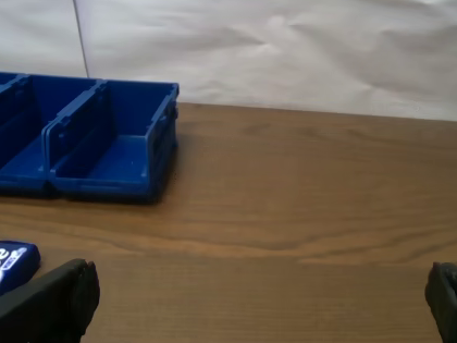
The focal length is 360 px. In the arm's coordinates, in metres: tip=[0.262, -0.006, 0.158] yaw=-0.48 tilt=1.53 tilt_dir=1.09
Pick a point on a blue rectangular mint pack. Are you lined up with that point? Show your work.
Blue rectangular mint pack: at (4, 265)
Spot straight below the gripper: below the picture
Offset right in the picture ≈ -0.191 m
Offset up in the picture ≈ 0.115 m
Picture right, in the arm's axes = (cos(yaw), sin(yaw)) = (cos(-0.48), sin(-0.48)) = (0.887, -0.462)
Picture up, in the arm's axes = (-sin(yaw), cos(yaw)) = (0.462, 0.887)
Move = offset right × picture right + offset up × picture up = -0.191 × (0.887, -0.462) + 0.115 × (0.462, 0.887) = (-0.116, 0.190) m
Target = tip + move = (0.262, -0.006) + (-0.116, 0.190) = (0.146, 0.184) m
Distance to move = √((-0.116)² + 0.190²) = 0.223 m
Lined up (within 0.02 m)? 0.223 ≥ 0.02, so no
